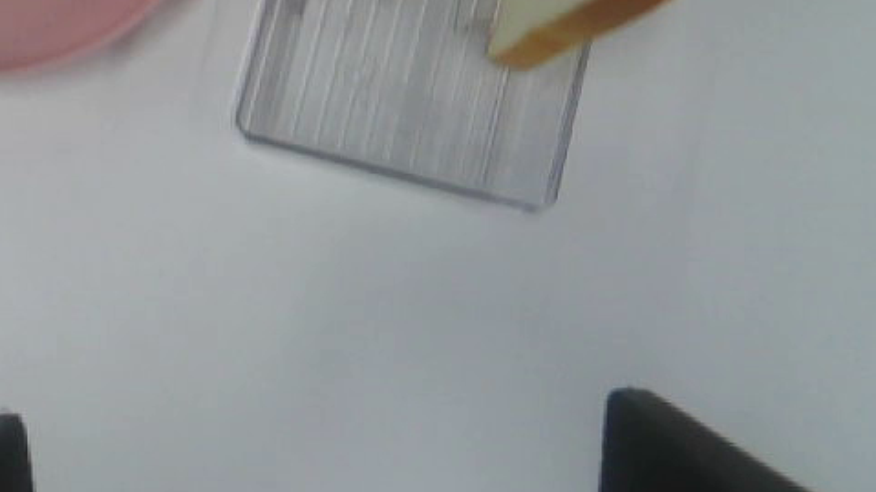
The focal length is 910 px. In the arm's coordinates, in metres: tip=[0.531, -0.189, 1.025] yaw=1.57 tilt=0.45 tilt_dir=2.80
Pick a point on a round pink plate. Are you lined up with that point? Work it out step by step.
Round pink plate: at (55, 10)
Where the gripper would land: (185, 340)
Offset right in the image ≈ -0.056 m
Offset up in the image ≈ 0.140 m
Image right, in the arm's axes = (cos(yaw), sin(yaw)) = (cos(1.57), sin(1.57)) = (0.001, 1.000)
Image up, in the arm's axes = (-sin(yaw), cos(yaw)) = (-1.000, 0.001)
Move = offset right × image right + offset up × image up = -0.056 × (0.001, 1.000) + 0.140 × (-1.000, 0.001) = (-0.140, -0.056) m
Target = tip + move = (0.531, -0.189) + (-0.140, -0.056) = (0.391, -0.245) m
Distance to move = √((-0.140)² + (-0.056)²) = 0.151 m
Lined up (within 0.02 m)? 0.151 ≥ 0.02, so no
